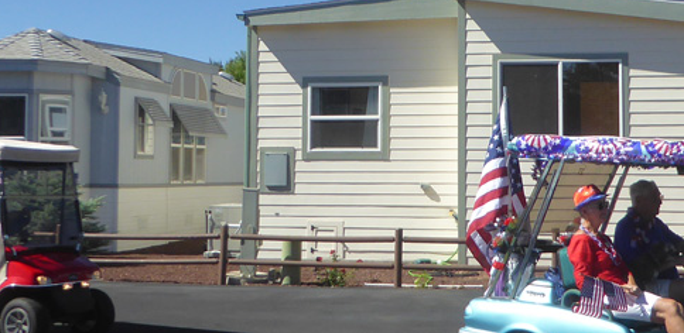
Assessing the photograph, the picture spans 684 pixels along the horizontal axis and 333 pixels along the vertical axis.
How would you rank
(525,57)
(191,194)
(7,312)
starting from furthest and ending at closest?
1. (191,194)
2. (525,57)
3. (7,312)

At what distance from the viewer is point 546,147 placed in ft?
22.4

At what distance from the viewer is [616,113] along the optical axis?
48.5 ft

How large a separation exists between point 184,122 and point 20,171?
571 inches

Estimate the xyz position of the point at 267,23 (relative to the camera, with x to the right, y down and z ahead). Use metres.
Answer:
(-1.22, -2.36, 16.28)

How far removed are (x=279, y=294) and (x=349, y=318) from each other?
223 centimetres

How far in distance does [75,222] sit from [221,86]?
18.7 meters

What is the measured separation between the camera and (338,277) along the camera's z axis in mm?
14355

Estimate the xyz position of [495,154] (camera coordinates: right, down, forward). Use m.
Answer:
(1.17, -0.09, 7.51)

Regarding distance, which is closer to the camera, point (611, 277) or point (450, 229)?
point (611, 277)

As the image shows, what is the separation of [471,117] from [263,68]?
373 cm

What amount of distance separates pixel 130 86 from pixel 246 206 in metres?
6.40

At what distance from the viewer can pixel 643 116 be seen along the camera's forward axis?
48.0 ft

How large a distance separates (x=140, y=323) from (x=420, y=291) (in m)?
4.14

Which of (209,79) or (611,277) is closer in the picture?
(611,277)

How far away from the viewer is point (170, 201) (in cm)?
2338

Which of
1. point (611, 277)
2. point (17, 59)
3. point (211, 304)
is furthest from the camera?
point (17, 59)

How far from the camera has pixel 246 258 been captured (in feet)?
52.3

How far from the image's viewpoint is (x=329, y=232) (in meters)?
16.3

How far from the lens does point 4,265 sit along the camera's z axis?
29.8 feet

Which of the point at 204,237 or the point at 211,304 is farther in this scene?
the point at 204,237

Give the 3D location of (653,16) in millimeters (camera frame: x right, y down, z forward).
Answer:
(4588, -2217, 14418)

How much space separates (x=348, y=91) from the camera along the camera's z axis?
16.3m
